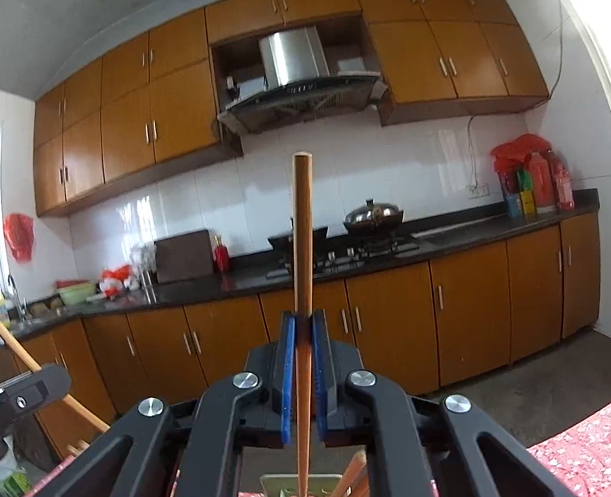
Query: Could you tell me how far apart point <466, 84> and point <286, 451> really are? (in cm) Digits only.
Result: 206.4
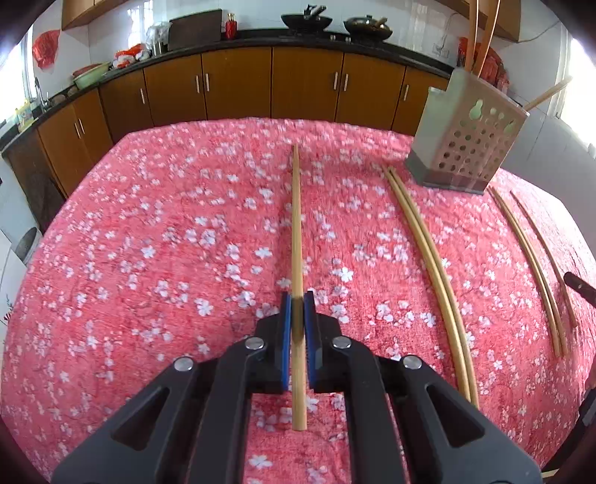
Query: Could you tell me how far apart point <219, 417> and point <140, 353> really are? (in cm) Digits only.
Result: 9.6
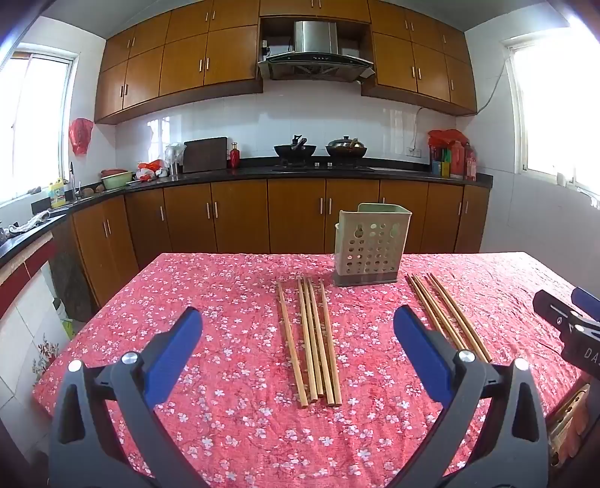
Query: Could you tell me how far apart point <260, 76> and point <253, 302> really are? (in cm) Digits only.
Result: 181.8
